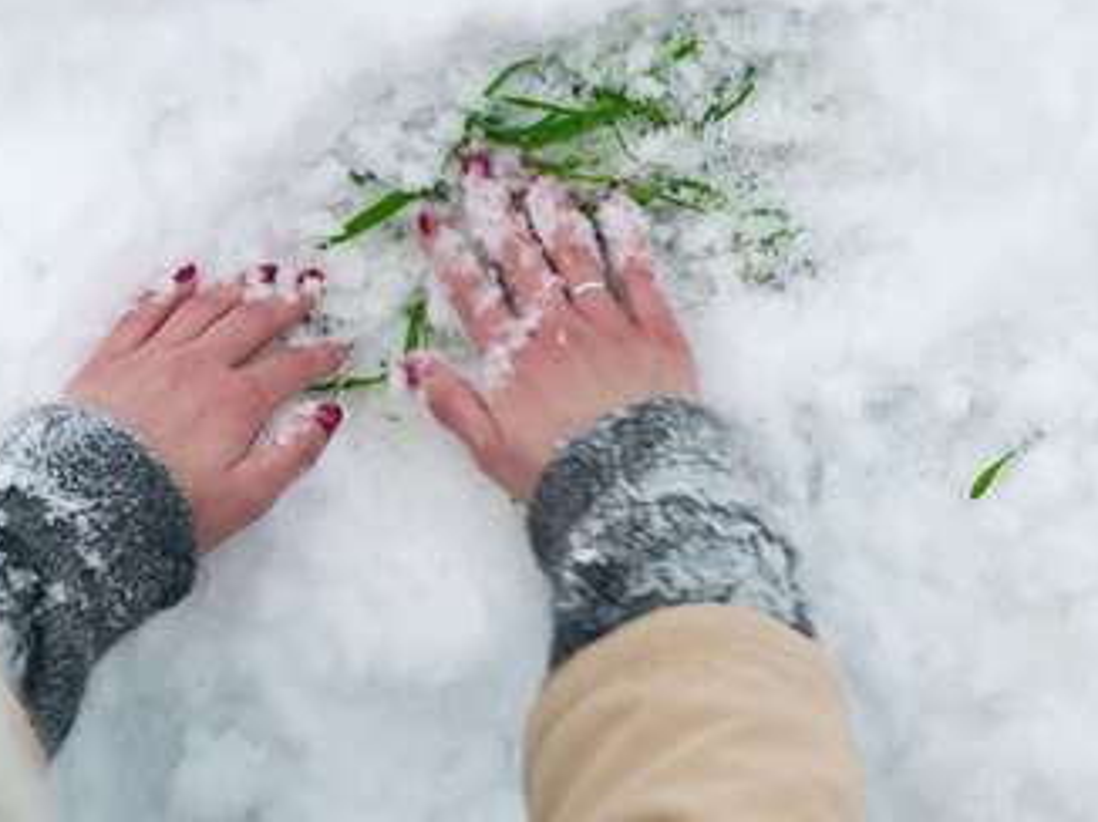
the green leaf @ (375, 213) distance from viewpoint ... 1.35 metres
